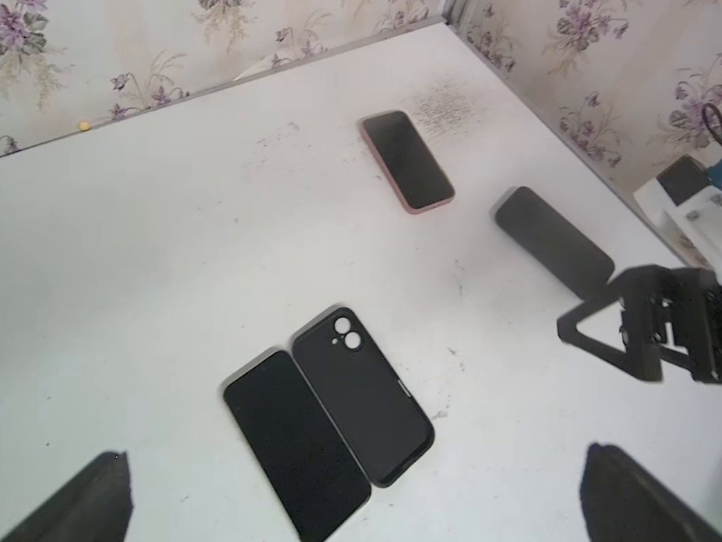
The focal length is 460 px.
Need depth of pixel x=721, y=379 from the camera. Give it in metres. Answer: Estimated at 0.294m.
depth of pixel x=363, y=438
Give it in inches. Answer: It's 17.7in away.
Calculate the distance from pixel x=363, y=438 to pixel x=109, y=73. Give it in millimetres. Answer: It's about 488mm.
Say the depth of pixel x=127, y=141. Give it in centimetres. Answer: 54.8cm or so.
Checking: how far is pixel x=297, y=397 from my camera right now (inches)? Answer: 17.8in, roughly.
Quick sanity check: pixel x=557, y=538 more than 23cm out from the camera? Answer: yes
